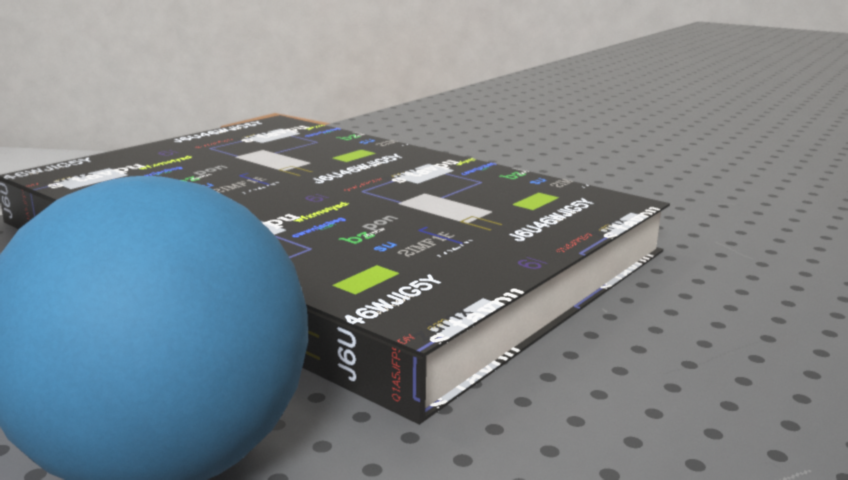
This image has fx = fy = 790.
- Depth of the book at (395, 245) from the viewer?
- 8.5 inches
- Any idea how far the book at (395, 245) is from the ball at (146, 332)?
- 4.1 inches
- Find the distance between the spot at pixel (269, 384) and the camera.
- 5.2 inches
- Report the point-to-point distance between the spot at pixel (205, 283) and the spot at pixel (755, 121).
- 15.6 inches
